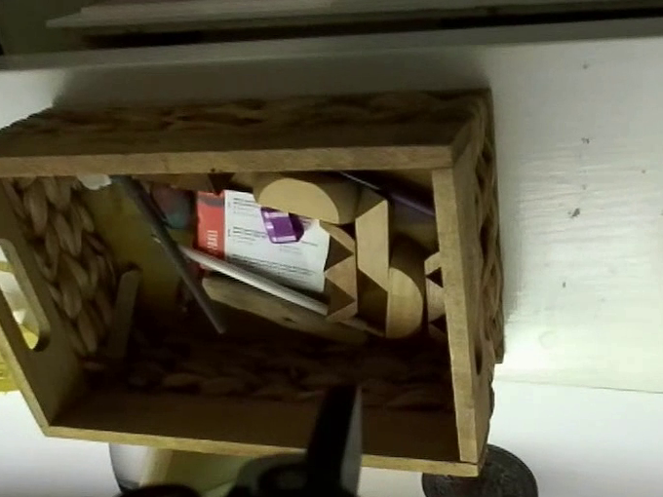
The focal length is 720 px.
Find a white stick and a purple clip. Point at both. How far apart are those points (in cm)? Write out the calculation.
White stick: pixel (215, 263), depth ≈ 48.8 cm
Purple clip: pixel (285, 229), depth ≈ 46.1 cm
Difference in the image plane ≈ 5.5 cm
Depth difference = 48.8 - 46.1 = 2.7 cm
Total distance = √(difference in the image plane² + depth difference²) = √(5.5² + 2.7²) = 6.1 cm
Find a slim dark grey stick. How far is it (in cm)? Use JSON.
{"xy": [150, 212], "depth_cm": 47.4}
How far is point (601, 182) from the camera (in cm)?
42.8
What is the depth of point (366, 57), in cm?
41.7
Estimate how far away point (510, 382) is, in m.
0.522
